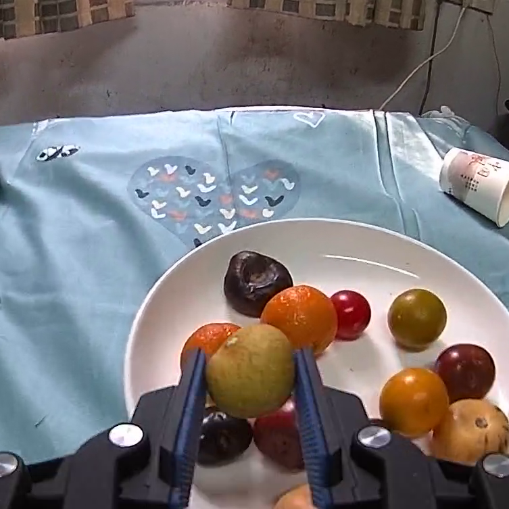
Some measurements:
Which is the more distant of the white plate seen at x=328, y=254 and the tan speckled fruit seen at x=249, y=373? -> The white plate sits farther back.
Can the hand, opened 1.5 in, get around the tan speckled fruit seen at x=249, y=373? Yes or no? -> Yes
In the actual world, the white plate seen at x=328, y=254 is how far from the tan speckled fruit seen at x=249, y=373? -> That's roughly 222 mm.
